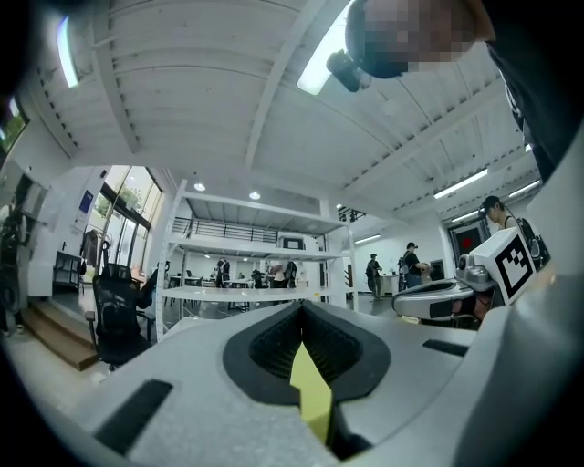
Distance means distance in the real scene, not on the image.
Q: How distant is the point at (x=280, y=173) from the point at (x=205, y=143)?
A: 4.0 ft or so.
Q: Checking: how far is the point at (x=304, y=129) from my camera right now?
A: It's about 4.9 ft away.
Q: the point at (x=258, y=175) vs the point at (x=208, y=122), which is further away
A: The point at (x=258, y=175), it's more distant.
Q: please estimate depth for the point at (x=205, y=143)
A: The depth is 5.0 ft.
